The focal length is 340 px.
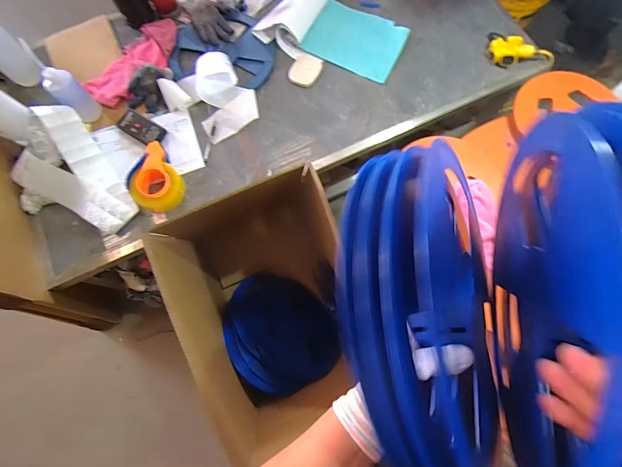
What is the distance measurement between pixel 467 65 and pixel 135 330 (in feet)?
4.92

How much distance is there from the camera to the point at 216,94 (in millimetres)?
1001

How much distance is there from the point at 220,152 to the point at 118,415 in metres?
1.21

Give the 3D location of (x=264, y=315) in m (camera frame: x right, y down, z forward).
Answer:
(-0.143, 0.251, 1.030)

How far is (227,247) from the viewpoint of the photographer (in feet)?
3.92

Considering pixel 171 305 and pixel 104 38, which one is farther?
pixel 104 38

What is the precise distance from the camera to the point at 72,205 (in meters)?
0.87

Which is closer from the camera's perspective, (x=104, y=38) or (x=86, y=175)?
(x=86, y=175)

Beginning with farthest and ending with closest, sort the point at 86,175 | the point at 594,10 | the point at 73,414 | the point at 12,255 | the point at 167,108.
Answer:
the point at 594,10 > the point at 73,414 > the point at 167,108 > the point at 86,175 > the point at 12,255

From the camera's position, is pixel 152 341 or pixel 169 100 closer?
pixel 169 100

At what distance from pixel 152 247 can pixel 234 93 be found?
0.56 metres

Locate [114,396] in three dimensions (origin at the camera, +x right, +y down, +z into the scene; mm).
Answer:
(-783, 649, 1344)

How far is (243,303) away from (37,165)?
2.194 ft

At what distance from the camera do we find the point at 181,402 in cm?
159.4

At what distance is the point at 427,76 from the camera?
102.7 cm

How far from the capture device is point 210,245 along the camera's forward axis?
1.18 metres

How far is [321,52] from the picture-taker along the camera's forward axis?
3.388ft

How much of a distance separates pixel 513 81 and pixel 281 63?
0.69 m

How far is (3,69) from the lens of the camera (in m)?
0.99

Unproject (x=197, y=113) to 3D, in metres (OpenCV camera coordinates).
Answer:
(-0.339, -0.358, 1.008)

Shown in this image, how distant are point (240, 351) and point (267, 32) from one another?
967 mm

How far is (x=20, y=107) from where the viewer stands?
877 mm

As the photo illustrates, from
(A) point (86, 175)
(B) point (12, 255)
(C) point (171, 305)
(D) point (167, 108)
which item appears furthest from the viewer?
(D) point (167, 108)
